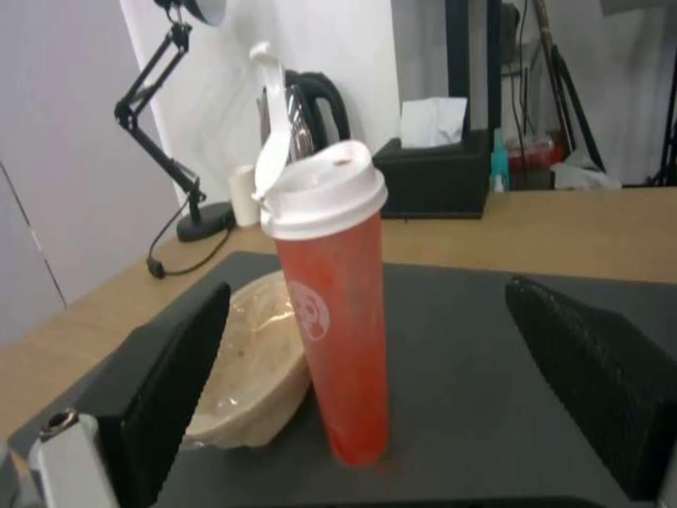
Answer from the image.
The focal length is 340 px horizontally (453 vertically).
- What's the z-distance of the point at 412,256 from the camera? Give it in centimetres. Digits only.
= 55.3
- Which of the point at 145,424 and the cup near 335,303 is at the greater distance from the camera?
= cup near 335,303
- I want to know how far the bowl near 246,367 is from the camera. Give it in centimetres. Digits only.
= 37.4
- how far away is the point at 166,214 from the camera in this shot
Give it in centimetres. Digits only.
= 120.8
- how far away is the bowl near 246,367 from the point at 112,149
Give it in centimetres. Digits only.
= 99.1
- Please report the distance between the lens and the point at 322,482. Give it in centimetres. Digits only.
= 28.5
